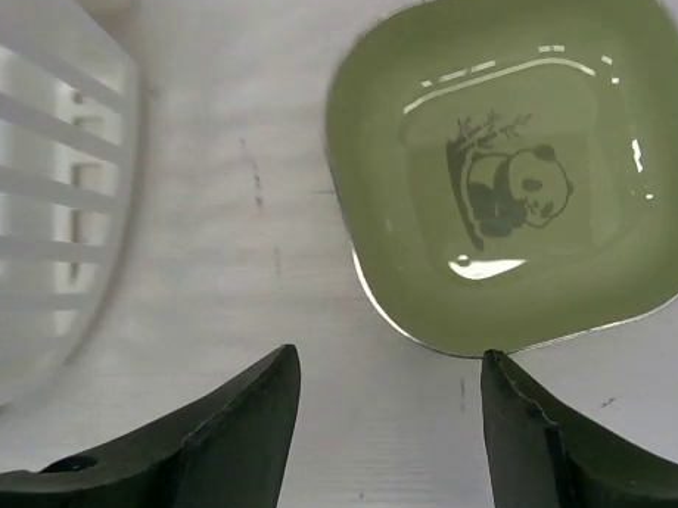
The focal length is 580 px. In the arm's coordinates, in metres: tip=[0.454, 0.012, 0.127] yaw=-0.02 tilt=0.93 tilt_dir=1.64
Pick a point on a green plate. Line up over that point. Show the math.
Green plate: at (532, 158)
Where the gripper would land: (419, 348)
Gap right in the image ≈ 0.046 m
Gap up in the image ≈ 0.083 m
Image right, in the arm's axes = (cos(yaw), sin(yaw)) = (cos(-0.02), sin(-0.02)) = (1.000, -0.020)
Image up, in the arm's axes = (-sin(yaw), cos(yaw)) = (0.020, 1.000)
Move = gap right · image right + gap up · image up = 0.046 · (1.000, -0.020) + 0.083 · (0.020, 1.000) = (0.048, 0.082) m
Goal = tip + move = (0.454, 0.012) + (0.048, 0.082) = (0.502, 0.094) m
Length of the move = √(0.048² + 0.082²) = 0.095 m
Lined up before the move (within 0.02 m)? 0.095 ≥ 0.02, so no
